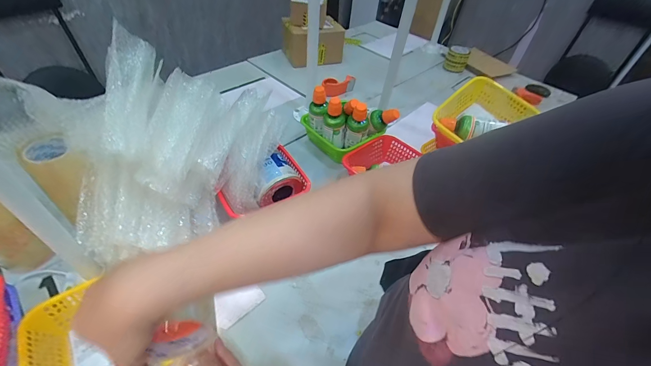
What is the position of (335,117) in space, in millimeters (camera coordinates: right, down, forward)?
(29, -196, 907)

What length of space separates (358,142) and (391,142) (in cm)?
11.8

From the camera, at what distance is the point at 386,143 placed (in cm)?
98.6

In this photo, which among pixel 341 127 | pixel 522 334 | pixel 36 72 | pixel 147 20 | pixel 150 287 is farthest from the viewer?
pixel 147 20

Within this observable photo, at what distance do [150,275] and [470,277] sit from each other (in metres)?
0.255

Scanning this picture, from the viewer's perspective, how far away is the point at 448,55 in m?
1.621

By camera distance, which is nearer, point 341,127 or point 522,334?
point 522,334

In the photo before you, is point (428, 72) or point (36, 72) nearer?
point (36, 72)

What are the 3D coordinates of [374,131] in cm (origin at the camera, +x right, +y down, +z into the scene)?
(15.6, -16.2, 96.6)

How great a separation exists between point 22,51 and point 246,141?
1.246 meters

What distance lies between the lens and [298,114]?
3.754ft

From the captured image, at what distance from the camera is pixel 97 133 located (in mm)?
541

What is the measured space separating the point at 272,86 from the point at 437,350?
121.1cm

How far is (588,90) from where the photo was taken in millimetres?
2032

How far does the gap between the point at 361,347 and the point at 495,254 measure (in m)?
0.276

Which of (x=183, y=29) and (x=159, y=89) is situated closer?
(x=159, y=89)

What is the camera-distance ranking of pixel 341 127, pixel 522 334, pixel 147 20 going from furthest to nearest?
pixel 147 20 > pixel 341 127 > pixel 522 334

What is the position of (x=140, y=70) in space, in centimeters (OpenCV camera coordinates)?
(-39.0, -23.7, 64.2)

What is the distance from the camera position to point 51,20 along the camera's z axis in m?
1.248

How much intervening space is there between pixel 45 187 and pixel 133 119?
0.818 feet

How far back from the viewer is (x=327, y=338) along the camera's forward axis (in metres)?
0.619

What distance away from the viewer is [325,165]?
0.975 meters

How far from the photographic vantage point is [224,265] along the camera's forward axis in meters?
0.267
